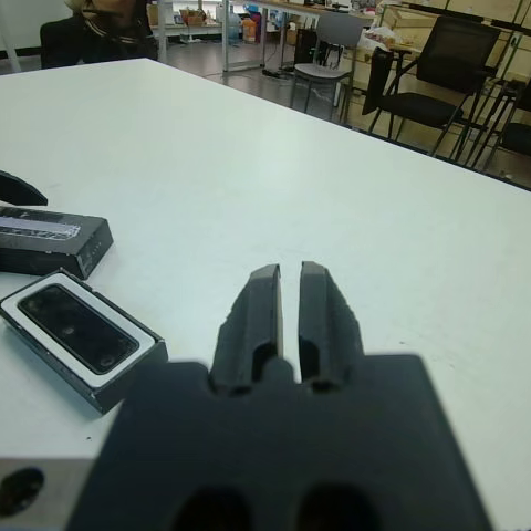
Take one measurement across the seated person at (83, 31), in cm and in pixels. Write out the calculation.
Actual span ≈ 59.5 cm
Opposite edges: (39, 36), (148, 26)
Apparent span = √((148 − 39)² + (36 − 26)²) = 109 px
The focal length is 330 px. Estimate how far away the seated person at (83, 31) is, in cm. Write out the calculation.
Depth = focal length × actual span / apparent span = 330 × 59.5 / 109 = 180.1 cm
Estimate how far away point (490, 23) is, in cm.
198.5
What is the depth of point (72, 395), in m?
0.195
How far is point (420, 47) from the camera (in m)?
2.282
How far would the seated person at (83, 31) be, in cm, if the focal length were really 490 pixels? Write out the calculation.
Depth = focal length × actual span / apparent span = 490 × 59.5 / 109 = 267.5 cm
